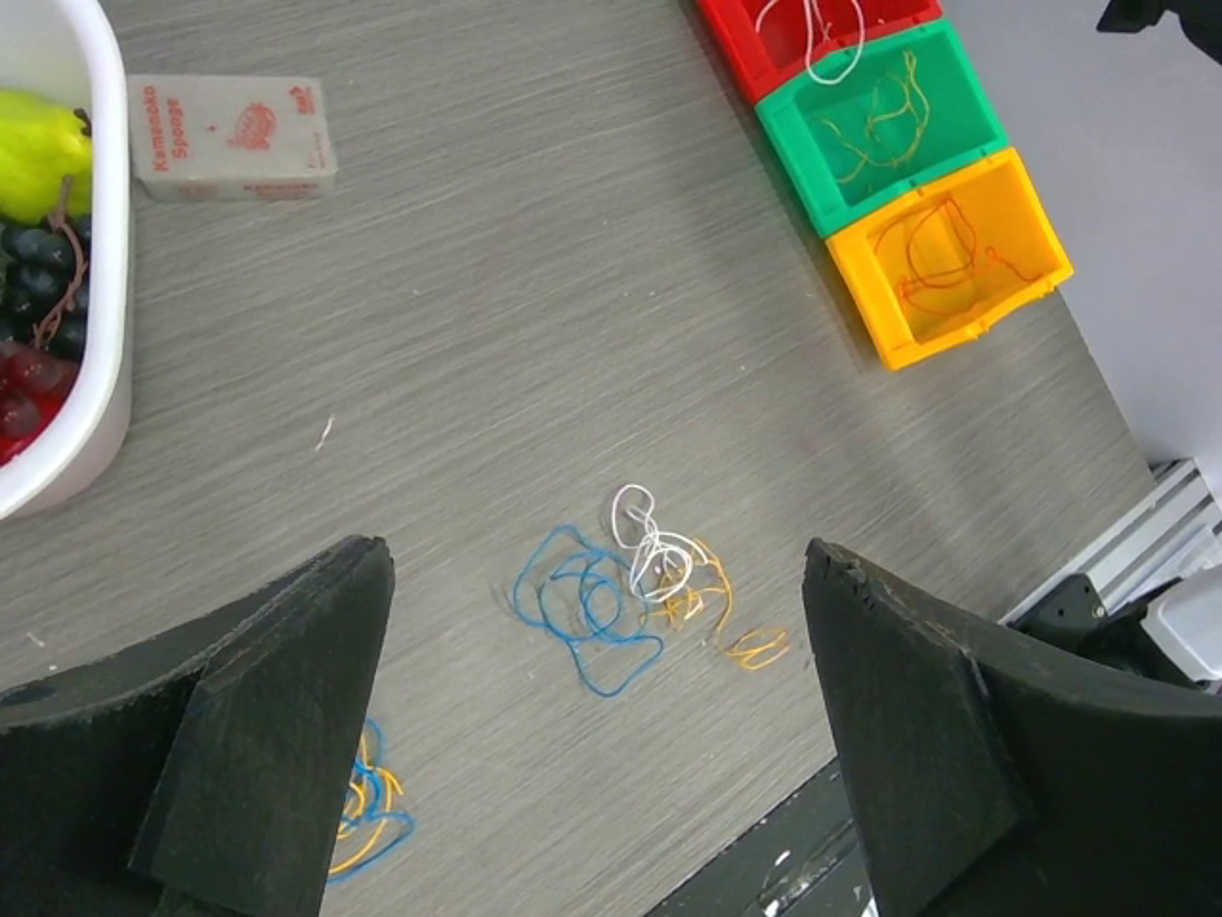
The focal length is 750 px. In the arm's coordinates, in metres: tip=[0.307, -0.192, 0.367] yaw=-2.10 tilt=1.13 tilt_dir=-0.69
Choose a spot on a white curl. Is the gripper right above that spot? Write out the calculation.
White curl: at (650, 543)
Spot straight below the gripper: (416, 608)
Error right in the picture ≈ 0.159 m
Error up in the picture ≈ 0.048 m
Picture right, in the arm's axes = (cos(yaw), sin(yaw)) = (cos(-2.10), sin(-2.10)) = (-0.505, -0.863)
Picture up, in the arm's axes = (-sin(yaw), cos(yaw)) = (0.863, -0.505)
Move = error right × picture right + error up × picture up = 0.159 × (-0.505, -0.863) + 0.048 × (0.863, -0.505) = (-0.039, -0.161) m
New position = tip + move = (0.307, -0.192) + (-0.039, -0.161) = (0.268, -0.353) m
Length of the move = √((-0.039)² + (-0.161)²) = 0.166 m
Lined up (within 0.02 m)? 0.166 ≥ 0.02, so no
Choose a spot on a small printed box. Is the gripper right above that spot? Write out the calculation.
Small printed box: at (231, 132)
Spot straight below the gripper: (416, 608)
Error right in the picture ≈ -0.130 m
Error up in the picture ≈ 0.282 m
Picture right, in the arm's axes = (cos(yaw), sin(yaw)) = (cos(-2.10), sin(-2.10)) = (-0.505, -0.863)
Picture up, in the arm's axes = (-sin(yaw), cos(yaw)) = (0.863, -0.505)
Move = error right × picture right + error up × picture up = -0.130 × (-0.505, -0.863) + 0.282 × (0.863, -0.505) = (0.309, -0.030) m
New position = tip + move = (0.307, -0.192) + (0.309, -0.030) = (0.616, -0.222) m
Length of the move = √(0.309² + (-0.030)²) = 0.310 m
Lined up (within 0.02 m)? 0.310 ≥ 0.02, so no
